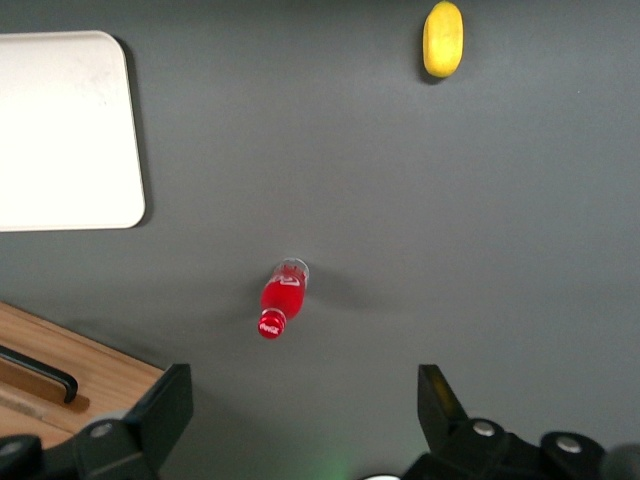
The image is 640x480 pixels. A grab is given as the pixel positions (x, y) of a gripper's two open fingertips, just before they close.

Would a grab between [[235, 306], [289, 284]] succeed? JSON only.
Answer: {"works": false, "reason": "misses"}

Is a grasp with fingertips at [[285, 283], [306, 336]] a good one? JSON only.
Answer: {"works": false, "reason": "slips"}

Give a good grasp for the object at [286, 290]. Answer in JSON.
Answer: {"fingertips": [[256, 304], [297, 317]]}

